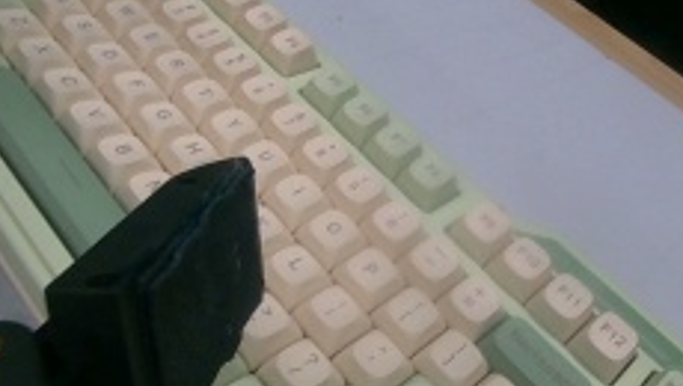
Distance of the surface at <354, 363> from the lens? ~18.3 cm
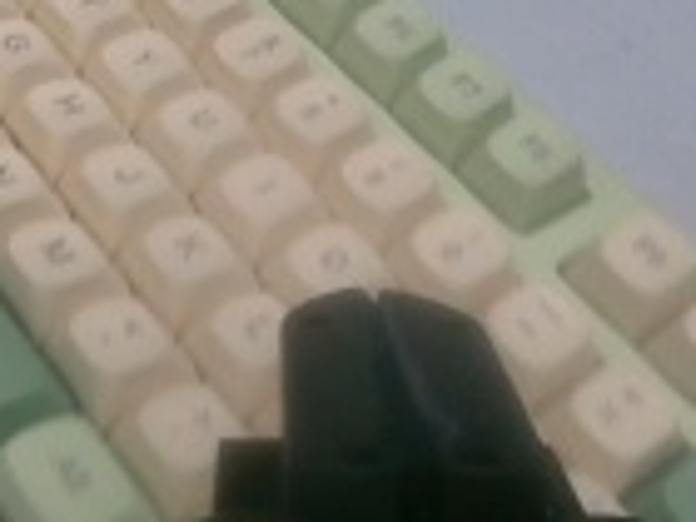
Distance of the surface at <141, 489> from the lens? ~14.7 cm
